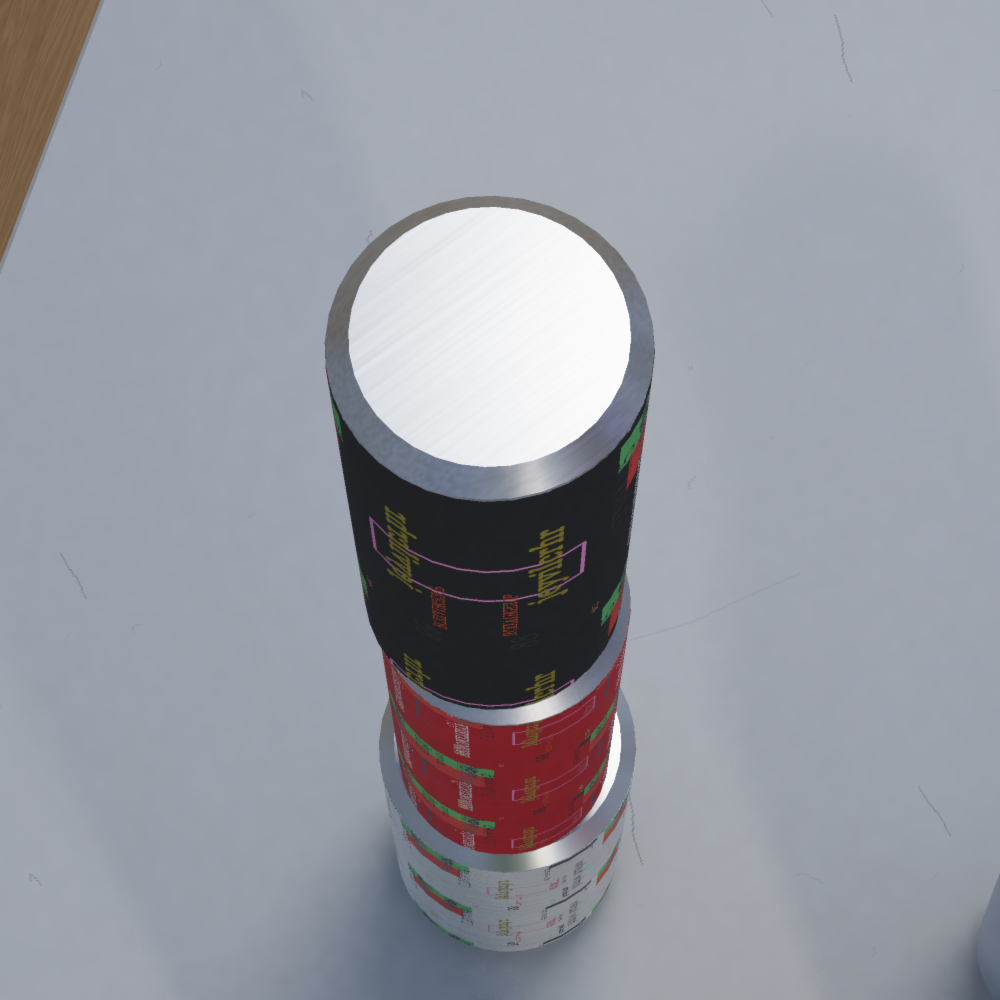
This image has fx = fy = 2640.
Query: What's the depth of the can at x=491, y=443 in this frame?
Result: The camera sees the can at x=491, y=443 at a depth of 41.3 cm.
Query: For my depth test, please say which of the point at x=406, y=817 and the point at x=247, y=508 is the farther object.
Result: From the camera's viewpoint, the farther of the point at x=406, y=817 and the point at x=247, y=508 is the point at x=247, y=508.
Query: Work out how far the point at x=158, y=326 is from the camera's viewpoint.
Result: The point at x=158, y=326 appears at a camera distance of 84.5 cm.
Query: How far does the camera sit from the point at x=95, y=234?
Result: The z-distance from the camera to the point at x=95, y=234 is 85.6 cm.
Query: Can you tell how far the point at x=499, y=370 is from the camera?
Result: Relative to the camera, the point at x=499, y=370 sits at a depth of 41.7 cm.
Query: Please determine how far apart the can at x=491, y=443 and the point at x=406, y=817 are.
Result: From the can at x=491, y=443 to the point at x=406, y=817 it is 27.2 cm.
